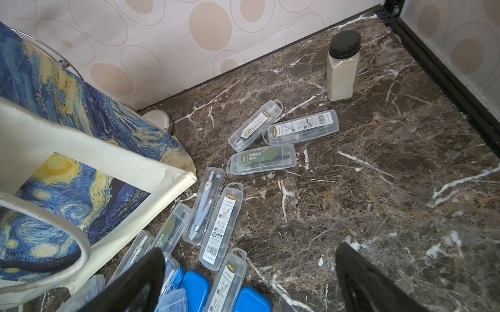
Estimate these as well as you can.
> open gripper how much for the bottle at (344,48)?
4.5 centimeters
> Tell me the distance from the viewpoint to the bottle at (344,48).
25.6 centimeters
